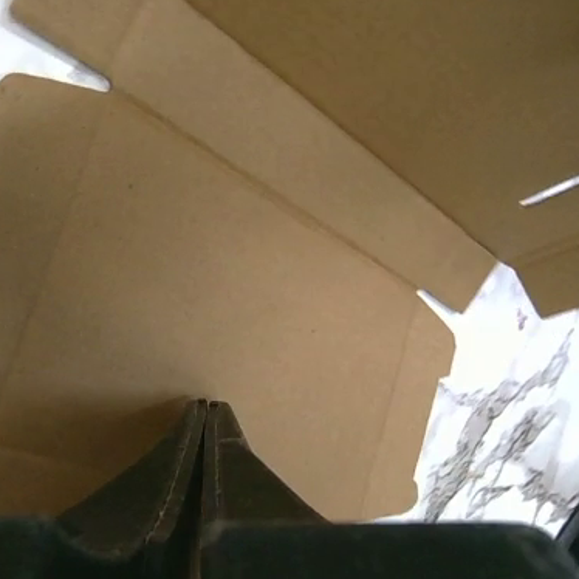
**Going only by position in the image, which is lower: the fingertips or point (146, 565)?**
Point (146, 565).

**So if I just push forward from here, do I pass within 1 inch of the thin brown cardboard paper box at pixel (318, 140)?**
No.

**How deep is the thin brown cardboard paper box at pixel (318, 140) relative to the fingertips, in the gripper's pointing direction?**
Around 0.08 meters.

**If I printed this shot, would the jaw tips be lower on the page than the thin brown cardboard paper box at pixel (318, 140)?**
Yes.

